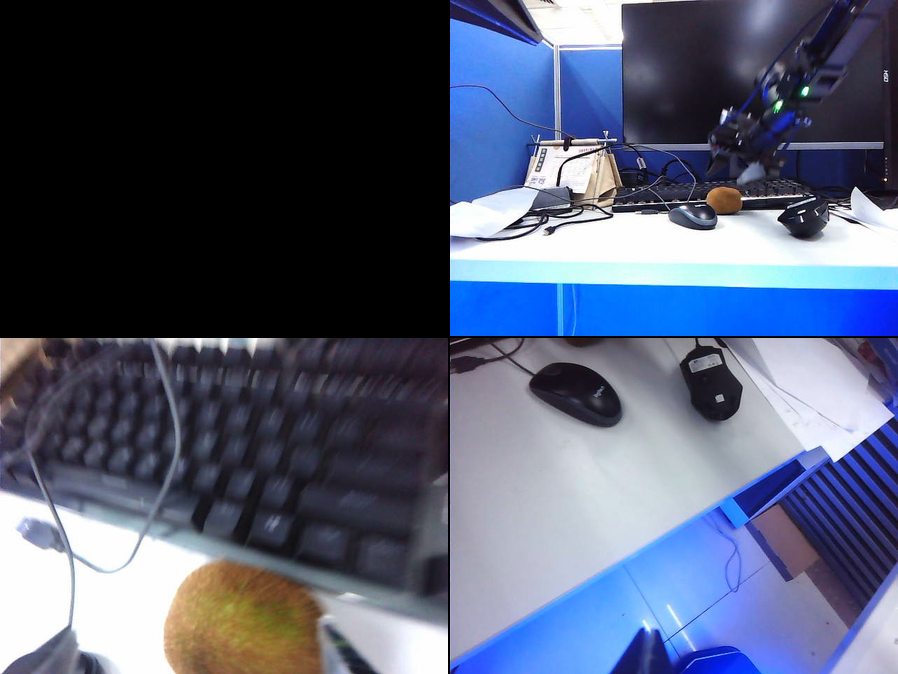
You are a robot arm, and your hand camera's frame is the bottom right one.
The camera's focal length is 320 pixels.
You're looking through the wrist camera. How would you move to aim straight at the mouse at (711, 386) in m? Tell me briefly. 0.047 meters right and 0.015 meters up in the gripper's frame.
